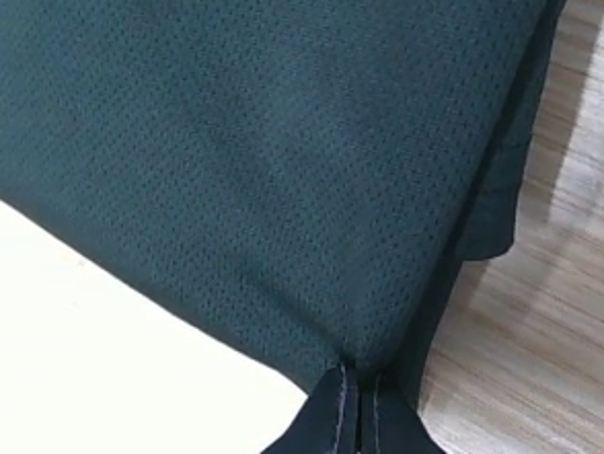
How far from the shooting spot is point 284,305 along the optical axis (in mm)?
159

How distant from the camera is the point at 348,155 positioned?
5.54 inches

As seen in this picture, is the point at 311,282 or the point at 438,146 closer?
the point at 438,146

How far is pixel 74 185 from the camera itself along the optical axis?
18.8 cm

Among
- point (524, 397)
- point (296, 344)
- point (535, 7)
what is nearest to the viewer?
point (535, 7)

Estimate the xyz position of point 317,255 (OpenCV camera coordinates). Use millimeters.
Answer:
(3, 6, 151)

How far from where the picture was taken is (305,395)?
0.565 feet

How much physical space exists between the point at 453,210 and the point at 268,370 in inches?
2.57

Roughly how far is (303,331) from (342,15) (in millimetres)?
60

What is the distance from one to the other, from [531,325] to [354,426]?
42 millimetres

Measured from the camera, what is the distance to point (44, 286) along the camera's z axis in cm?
22.0

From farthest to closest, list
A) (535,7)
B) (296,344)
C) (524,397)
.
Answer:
(296,344)
(524,397)
(535,7)

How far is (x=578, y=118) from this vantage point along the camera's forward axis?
124 millimetres

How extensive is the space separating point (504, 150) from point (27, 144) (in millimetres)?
116

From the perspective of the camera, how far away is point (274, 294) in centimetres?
16.0

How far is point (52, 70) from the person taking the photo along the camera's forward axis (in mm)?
182

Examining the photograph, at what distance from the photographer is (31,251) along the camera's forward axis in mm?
220

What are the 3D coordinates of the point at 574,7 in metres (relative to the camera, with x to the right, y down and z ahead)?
(0.041, -0.033, 0.121)

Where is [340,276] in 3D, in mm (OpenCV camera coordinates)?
(7, 9, 148)

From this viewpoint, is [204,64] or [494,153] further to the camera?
[204,64]

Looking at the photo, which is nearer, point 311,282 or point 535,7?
point 535,7

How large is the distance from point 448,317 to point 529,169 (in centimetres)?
3.2

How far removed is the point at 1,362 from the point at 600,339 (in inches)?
7.07
